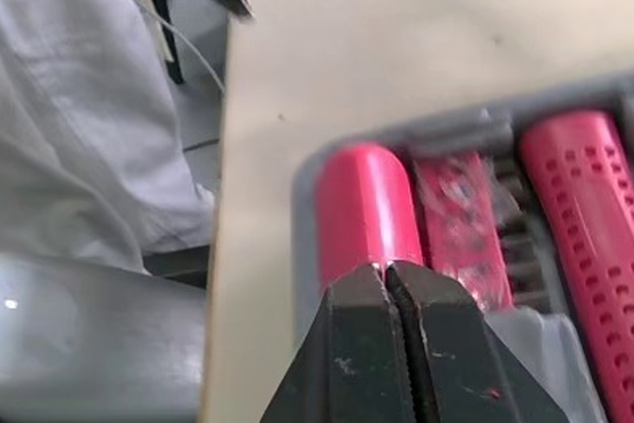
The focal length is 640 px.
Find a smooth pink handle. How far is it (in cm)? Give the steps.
Position in the image: (362, 207)
Edge pixels: (317, 220), (413, 204)
Span in the image = √((413 - 317)² + (220 - 204)²) = 97 px
Actual span ≈ 2.3 cm
Depth = focal length · actual span / span in the image = 640 · 2.3 / 97 = 15.2 cm
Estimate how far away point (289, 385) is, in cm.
6.8
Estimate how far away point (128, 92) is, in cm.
78.1
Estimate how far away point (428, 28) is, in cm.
20.8
